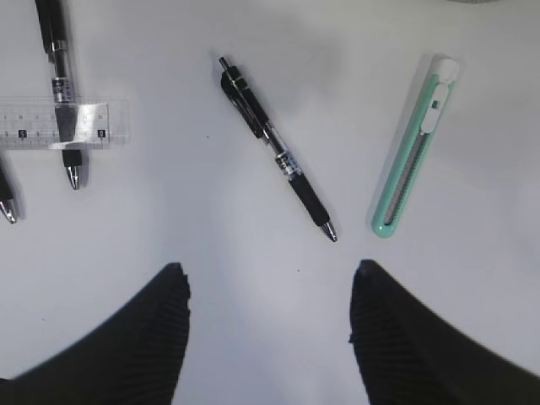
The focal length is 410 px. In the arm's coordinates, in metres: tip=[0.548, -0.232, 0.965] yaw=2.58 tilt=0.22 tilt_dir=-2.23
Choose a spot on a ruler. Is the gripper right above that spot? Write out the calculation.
Ruler: at (34, 126)
Where the gripper would land: (257, 172)
Error right in the image ≈ -0.144 m
Error up in the image ≈ 0.032 m
Image right, in the arm's axes = (cos(yaw), sin(yaw)) = (cos(2.58), sin(2.58)) = (-0.846, 0.533)
Image up, in the arm's axes = (-sin(yaw), cos(yaw)) = (-0.533, -0.846)
Move = error right × image right + error up × image up = -0.144 × (-0.846, 0.533) + 0.032 × (-0.533, -0.846) = (0.105, -0.104) m
Target = tip + move = (0.548, -0.232) + (0.105, -0.104) = (0.653, -0.336) m
Length of the move = √(0.105² + (-0.104)²) = 0.148 m
Lined up (within 0.02 m)? 0.148 ≥ 0.02, so no
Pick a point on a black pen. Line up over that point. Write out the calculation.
Black pen: at (274, 148)
Where the gripper would land: (257, 172)
Error right in the image ≈ 0.012 m
Error up in the image ≈ 0.017 m
Image right, in the arm's axes = (cos(yaw), sin(yaw)) = (cos(2.58), sin(2.58)) = (-0.846, 0.533)
Image up, in the arm's axes = (-sin(yaw), cos(yaw)) = (-0.533, -0.846)
Move = error right × image right + error up × image up = 0.012 × (-0.846, 0.533) + 0.017 × (-0.533, -0.846) = (-0.019, -0.008) m
Target = tip + move = (0.548, -0.232) + (-0.019, -0.008) = (0.529, -0.240) m
Length of the move = √((-0.019)² + (-0.008)²) = 0.021 m
Lined up before moving (within 0.02 m)? 0.021 ≥ 0.02, so no
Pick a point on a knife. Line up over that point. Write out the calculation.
Knife: at (413, 161)
Where the gripper would land: (257, 172)
Error right in the image ≈ 0.108 m
Error up in the image ≈ 0.007 m
Image right, in the arm's axes = (cos(yaw), sin(yaw)) = (cos(2.58), sin(2.58)) = (-0.846, 0.533)
Image up, in the arm's axes = (-sin(yaw), cos(yaw)) = (-0.533, -0.846)
Move = error right × image right + error up × image up = 0.108 × (-0.846, 0.533) + 0.007 × (-0.533, -0.846) = (-0.095, 0.052) m
Target = tip + move = (0.548, -0.232) + (-0.095, 0.052) = (0.453, -0.180) m
Length of the move = √((-0.095)² + 0.052²) = 0.108 m
Lined up before moving (within 0.02 m)? 0.108 ≥ 0.02, so no
